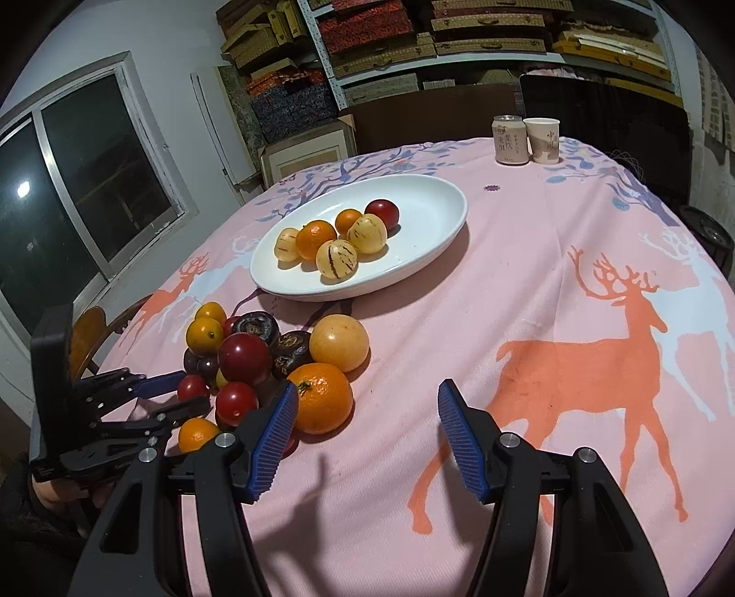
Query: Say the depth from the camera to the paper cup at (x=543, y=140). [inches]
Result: I'd estimate 14.3 inches.
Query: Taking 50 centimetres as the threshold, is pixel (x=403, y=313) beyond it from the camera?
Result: No
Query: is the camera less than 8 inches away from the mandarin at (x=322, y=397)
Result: Yes
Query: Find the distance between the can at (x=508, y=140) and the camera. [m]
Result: 0.385 metres or so.
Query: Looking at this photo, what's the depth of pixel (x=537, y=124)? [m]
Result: Maybe 0.345 metres.
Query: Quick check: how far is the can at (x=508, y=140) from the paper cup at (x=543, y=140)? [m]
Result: My estimate is 0.070 metres.
